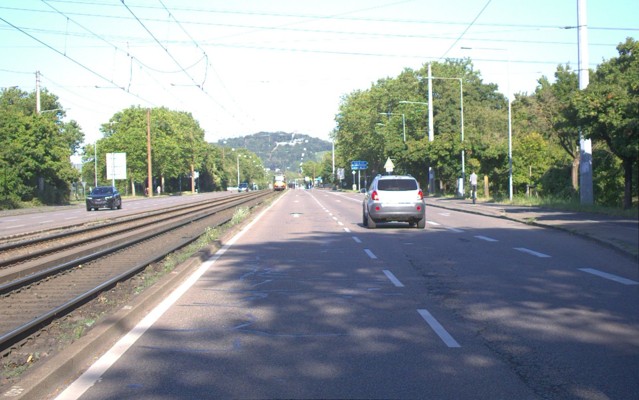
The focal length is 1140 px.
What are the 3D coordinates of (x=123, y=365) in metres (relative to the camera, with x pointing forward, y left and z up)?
(9.79, 1.66, -1.44)

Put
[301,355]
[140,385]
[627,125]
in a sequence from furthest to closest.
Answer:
[627,125]
[301,355]
[140,385]

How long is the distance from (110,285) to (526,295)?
728 centimetres

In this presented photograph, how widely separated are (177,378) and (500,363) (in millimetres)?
2795

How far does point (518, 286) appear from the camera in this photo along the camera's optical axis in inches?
654

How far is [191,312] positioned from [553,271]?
7.86 metres

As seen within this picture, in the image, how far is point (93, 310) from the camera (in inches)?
581

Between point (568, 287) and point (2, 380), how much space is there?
9.09 m

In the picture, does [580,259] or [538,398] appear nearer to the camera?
[538,398]

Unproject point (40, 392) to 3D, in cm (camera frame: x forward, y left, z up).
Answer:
(783, 190, -134)

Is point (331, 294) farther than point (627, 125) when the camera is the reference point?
No

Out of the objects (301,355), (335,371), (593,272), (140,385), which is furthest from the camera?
(593,272)

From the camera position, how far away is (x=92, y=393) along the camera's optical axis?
8.51 m

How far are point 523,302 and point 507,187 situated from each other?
63315 millimetres

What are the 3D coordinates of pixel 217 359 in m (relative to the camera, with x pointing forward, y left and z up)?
(10.06, 0.88, -1.43)

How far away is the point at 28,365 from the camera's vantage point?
10498 millimetres

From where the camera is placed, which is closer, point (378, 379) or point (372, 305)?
point (378, 379)

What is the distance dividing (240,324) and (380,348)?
7.20ft

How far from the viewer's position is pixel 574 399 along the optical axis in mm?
8237

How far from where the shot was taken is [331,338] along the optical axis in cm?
1145

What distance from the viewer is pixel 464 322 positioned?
1248cm

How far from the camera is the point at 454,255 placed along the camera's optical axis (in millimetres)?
23596

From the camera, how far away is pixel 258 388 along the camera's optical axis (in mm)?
8668
